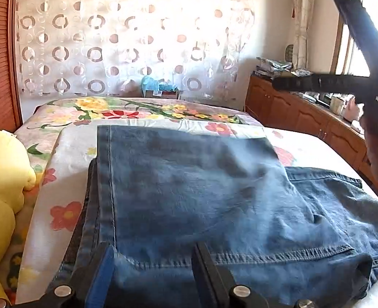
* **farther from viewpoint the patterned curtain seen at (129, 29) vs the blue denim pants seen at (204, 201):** The patterned curtain
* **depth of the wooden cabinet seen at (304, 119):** 167cm
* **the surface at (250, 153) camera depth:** 30cm
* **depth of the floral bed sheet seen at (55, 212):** 20cm
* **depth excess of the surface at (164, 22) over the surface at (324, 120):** 30cm
